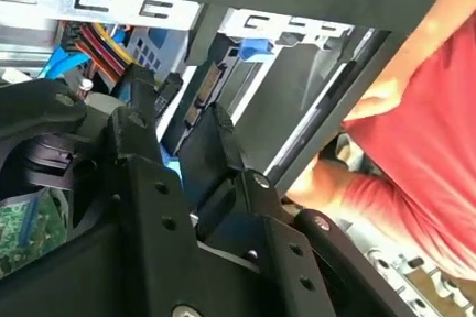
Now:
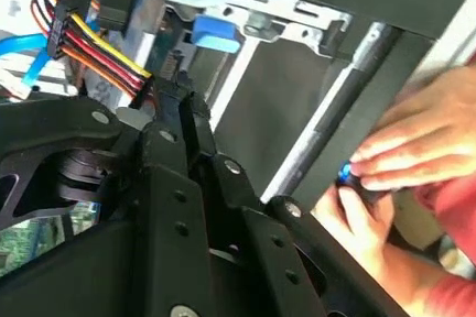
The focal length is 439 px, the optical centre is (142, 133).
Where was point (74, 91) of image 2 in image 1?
[90, 85]
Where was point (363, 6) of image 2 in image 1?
[370, 20]
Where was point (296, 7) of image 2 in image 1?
[323, 25]
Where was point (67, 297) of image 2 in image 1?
on the gripper
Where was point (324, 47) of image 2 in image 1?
[330, 46]
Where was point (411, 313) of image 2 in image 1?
[331, 209]
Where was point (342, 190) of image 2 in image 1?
hidden
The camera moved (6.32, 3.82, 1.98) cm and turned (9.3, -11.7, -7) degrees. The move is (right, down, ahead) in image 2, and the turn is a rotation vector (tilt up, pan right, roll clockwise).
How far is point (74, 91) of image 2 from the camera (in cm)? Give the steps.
In image 1: (90, 85)
Lens distortion: small
Without the rotation = (90, 85) rotated by (-9.3, 11.7, 7) degrees = (182, 156)
Shift in x = 182 - 74 = 108 px
Pixels from centre = 182 - 142 = 40 px
Depth = (focal length * move right - pixels from centre * move ahead) / shift = (439 * 6.32 - 40 * 1.98) / 108 = (2774.48 - 79.2) / 108 = 2695.28 / 108 = 25.0 cm
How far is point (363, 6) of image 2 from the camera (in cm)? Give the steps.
In image 1: (370, 20)
Lens distortion: small
Without the rotation = (370, 20) rotated by (-9.3, 11.7, 7) degrees = (501, 120)
Shift in x = 501 - 363 = 138 px
Pixels from centre = 501 - 142 = 359 px
Depth = (focal length * move right - pixels from centre * move ahead) / shift = (439 * 6.32 - 359 * 1.98) / 138 = (2774.48 - 710.82) / 138 = 2063.66 / 138 = 15.0 cm
